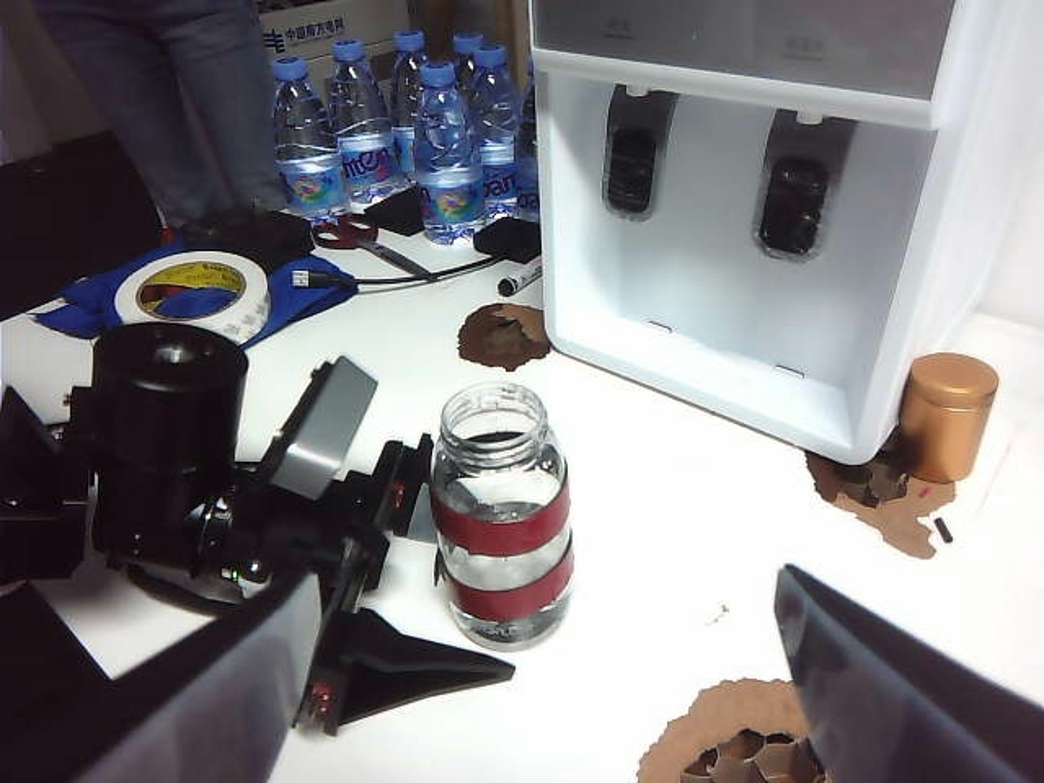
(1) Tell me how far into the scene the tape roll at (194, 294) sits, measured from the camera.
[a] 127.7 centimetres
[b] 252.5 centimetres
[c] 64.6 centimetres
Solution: c
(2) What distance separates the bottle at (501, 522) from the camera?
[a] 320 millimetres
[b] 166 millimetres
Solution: a
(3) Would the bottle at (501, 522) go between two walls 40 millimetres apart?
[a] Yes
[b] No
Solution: b
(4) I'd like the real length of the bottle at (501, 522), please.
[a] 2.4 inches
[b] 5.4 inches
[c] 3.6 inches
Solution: b
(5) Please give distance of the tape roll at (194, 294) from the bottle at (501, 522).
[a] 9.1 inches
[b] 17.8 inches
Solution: b
